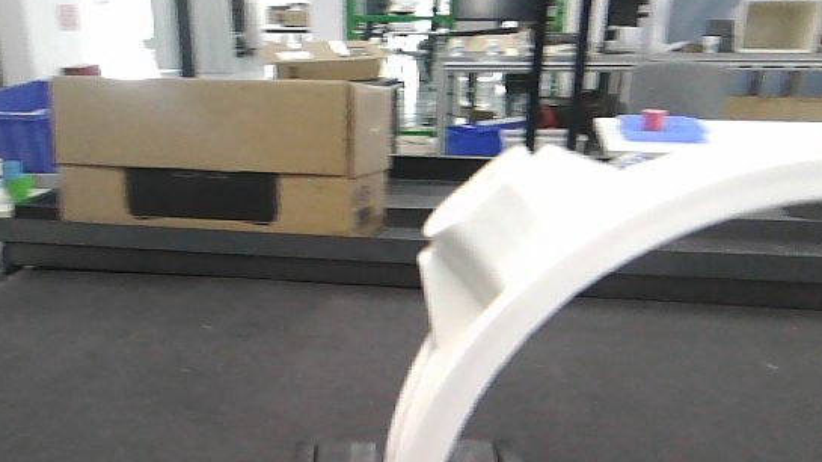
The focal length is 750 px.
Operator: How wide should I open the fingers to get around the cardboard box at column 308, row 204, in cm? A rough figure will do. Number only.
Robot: 8
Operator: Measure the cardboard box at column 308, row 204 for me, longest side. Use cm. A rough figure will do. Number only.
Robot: 49
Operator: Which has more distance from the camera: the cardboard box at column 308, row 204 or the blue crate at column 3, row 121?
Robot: blue crate
